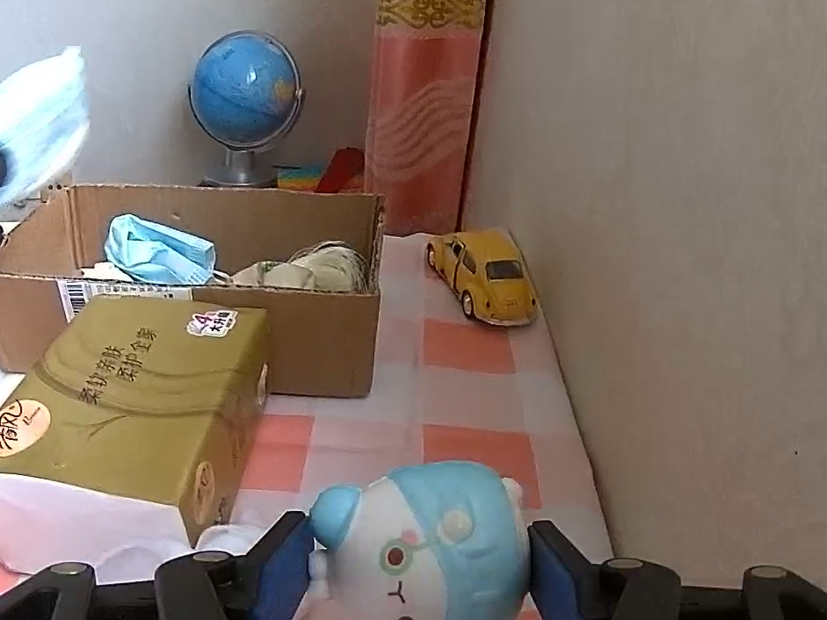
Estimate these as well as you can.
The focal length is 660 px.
[request] Check whether the width of the yellow toy car @ 484,270 is under 0.025 meters. Write 1 for yes and 0 for no.
[reply] 0
[request] How long would a straight line from the cardboard box @ 30,282 to the yellow toy car @ 484,270 be?
[reply] 0.279 meters
[request] Is the cardboard box @ 30,282 nearer to the camera than the yellow toy car @ 484,270, or the other way round?
[reply] The cardboard box
